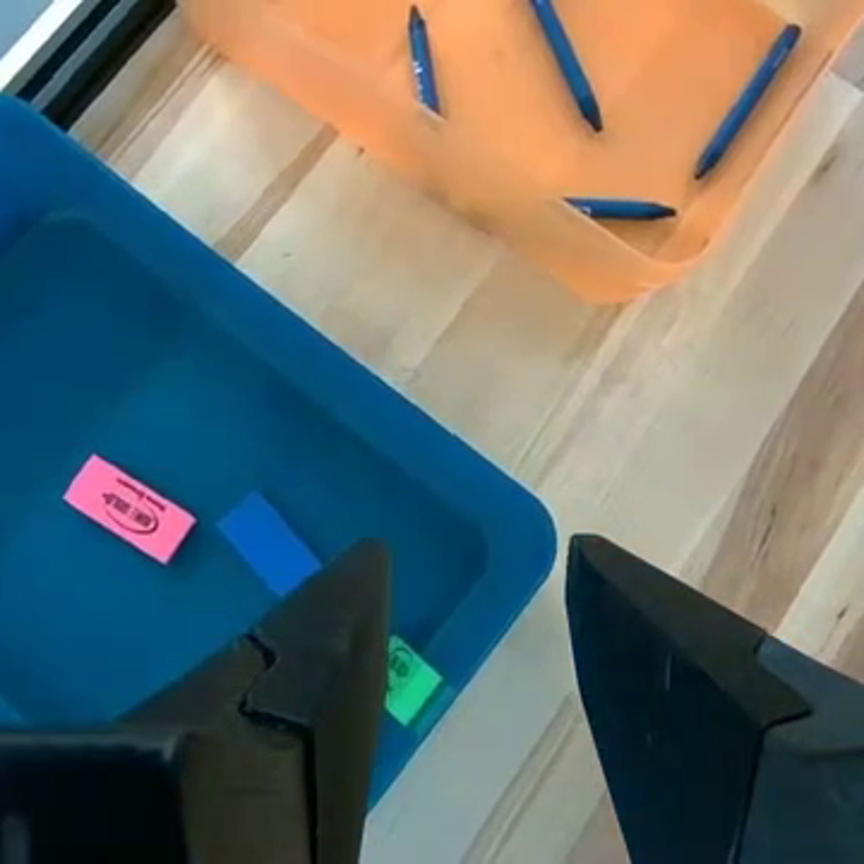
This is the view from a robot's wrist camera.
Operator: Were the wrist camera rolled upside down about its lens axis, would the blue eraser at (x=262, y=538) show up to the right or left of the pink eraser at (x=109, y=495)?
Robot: left
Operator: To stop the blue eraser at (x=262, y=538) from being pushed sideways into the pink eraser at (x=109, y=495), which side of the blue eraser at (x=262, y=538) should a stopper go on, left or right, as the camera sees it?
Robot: left
